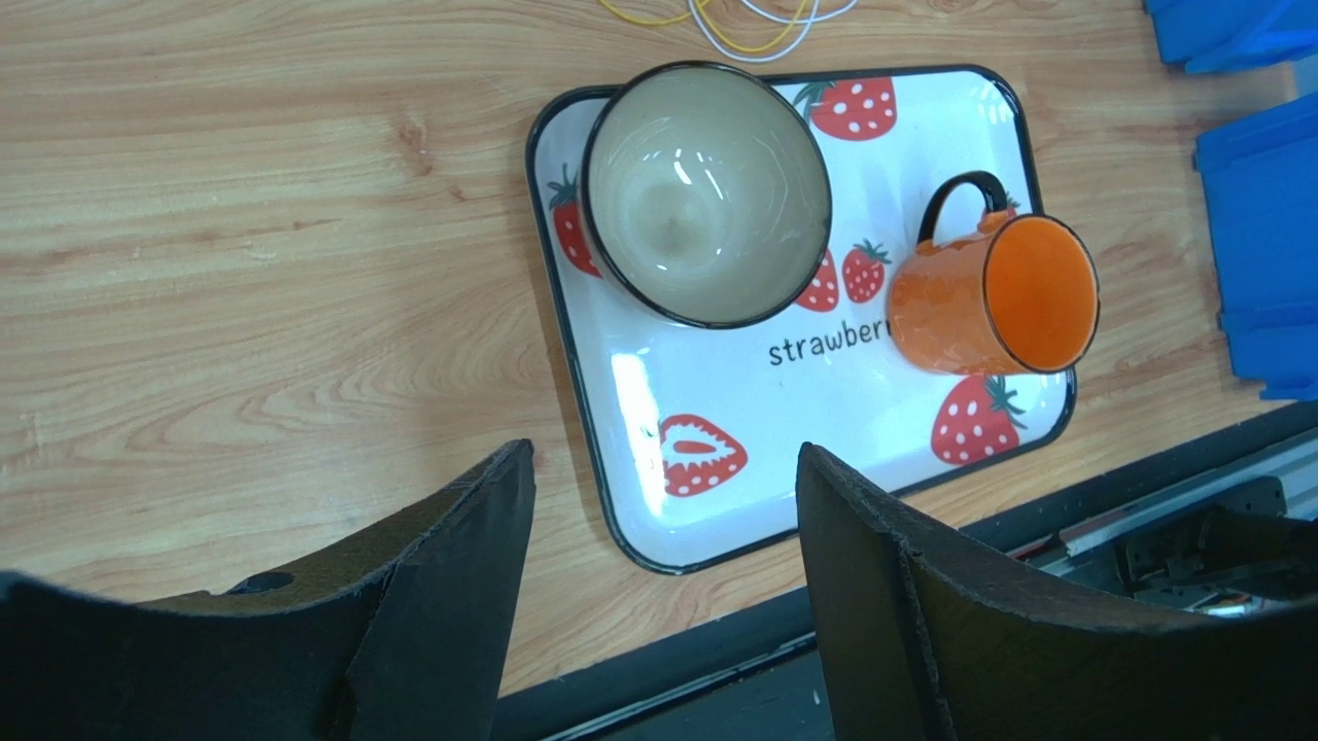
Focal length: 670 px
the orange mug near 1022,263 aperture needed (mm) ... 111
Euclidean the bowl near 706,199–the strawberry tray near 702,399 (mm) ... 113
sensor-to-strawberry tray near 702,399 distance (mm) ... 384
